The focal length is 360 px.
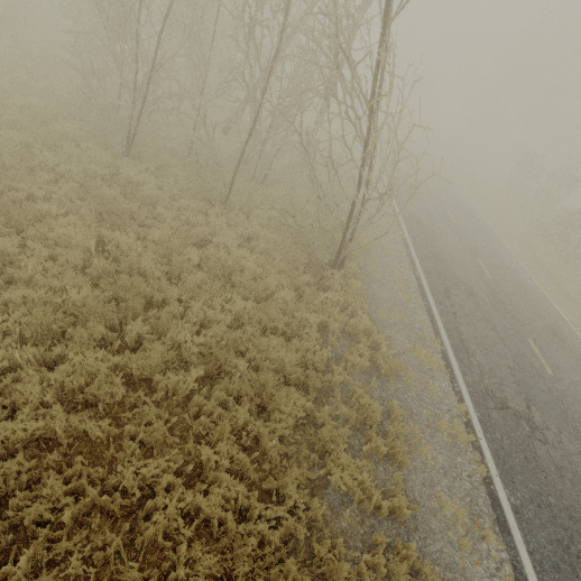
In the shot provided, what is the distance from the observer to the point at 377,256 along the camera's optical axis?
42.1 feet

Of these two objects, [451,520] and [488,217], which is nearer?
[451,520]

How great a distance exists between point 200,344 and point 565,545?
7661 millimetres

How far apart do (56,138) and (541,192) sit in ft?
96.7

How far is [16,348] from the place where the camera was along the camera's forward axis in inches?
233

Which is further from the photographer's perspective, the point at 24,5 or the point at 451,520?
the point at 24,5

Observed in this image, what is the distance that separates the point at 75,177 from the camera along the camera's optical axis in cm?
920

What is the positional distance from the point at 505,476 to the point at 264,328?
19.1ft

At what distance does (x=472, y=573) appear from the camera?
5.74m

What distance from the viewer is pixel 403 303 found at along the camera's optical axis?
36.4 ft

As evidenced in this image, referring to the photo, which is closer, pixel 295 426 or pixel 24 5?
pixel 295 426

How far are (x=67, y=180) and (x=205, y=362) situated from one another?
20.7ft

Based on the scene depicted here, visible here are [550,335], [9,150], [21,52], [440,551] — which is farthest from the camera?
[21,52]

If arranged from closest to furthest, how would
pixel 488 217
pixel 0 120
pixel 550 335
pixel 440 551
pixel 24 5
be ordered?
pixel 440 551 < pixel 0 120 < pixel 550 335 < pixel 24 5 < pixel 488 217

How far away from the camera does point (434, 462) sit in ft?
23.2

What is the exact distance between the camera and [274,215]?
39.4 feet

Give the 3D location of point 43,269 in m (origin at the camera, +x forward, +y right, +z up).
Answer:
(7.03, -4.77, 0.41)

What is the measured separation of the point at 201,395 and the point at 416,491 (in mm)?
4204

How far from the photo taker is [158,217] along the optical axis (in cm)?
966

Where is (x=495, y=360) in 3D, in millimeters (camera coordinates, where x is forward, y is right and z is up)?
(10168, 5853, -1991)

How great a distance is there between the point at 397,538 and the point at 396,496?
581mm

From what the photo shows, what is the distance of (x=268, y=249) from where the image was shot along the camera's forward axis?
10.2m

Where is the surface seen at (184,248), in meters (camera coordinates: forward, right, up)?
(8.60, -2.52, 1.01)
